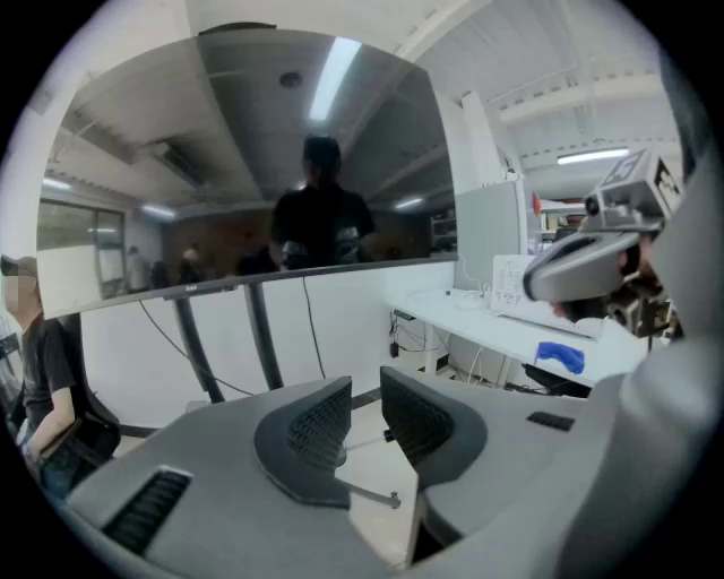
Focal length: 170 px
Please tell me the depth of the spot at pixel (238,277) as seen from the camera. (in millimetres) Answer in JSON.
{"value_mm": 252}

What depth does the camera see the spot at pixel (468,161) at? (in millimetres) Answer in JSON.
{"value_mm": 1228}

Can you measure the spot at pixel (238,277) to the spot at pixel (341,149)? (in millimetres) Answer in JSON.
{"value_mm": 310}

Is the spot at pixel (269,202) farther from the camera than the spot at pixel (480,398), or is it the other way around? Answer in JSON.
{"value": "spot at pixel (269,202)"}

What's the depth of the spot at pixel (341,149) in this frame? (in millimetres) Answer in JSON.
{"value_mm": 286}

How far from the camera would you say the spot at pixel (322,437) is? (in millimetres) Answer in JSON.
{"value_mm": 73}

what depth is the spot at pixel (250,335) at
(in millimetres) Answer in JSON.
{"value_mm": 706}

